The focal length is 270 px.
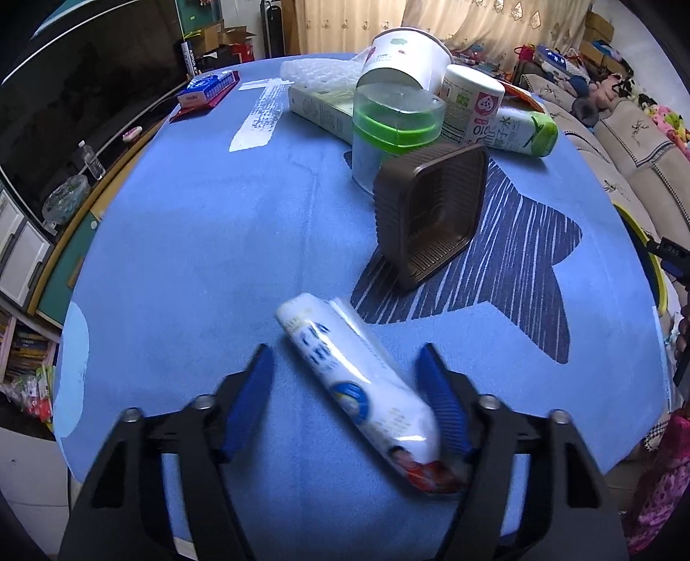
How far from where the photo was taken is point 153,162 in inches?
8.34

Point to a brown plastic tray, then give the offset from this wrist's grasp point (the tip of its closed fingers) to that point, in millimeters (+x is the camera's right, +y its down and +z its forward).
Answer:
(431, 216), offset (54, -76, 20)

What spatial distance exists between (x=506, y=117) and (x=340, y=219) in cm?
19.6

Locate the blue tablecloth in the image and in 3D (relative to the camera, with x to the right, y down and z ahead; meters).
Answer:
[194, 259], at (-0.095, -0.016, 0.151)

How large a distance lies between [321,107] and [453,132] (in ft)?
0.384

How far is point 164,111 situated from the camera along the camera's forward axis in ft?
3.416

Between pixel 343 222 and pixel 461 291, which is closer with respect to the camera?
pixel 461 291

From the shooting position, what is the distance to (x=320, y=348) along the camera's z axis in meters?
0.105

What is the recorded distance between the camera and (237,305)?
0.452 feet

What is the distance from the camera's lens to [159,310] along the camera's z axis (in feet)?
0.444

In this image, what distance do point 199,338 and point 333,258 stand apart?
0.089m

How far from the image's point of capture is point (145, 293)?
0.140 m

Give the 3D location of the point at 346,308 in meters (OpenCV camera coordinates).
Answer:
(0.001, 0.011, 0.123)

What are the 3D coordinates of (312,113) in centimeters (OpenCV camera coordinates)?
(-2.9, -16.3, 21.4)

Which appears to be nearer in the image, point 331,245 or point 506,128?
point 331,245

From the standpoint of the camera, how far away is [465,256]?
0.504ft

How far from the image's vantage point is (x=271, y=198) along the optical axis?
174 mm

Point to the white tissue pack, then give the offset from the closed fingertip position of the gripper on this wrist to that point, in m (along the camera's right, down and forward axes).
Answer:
(360,395), offset (0.007, 0.008, -0.035)

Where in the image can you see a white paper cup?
[406,54]

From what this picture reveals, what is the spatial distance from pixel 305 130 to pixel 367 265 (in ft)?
0.522

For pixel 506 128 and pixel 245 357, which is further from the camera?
pixel 506 128

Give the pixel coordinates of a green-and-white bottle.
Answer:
(524,132)
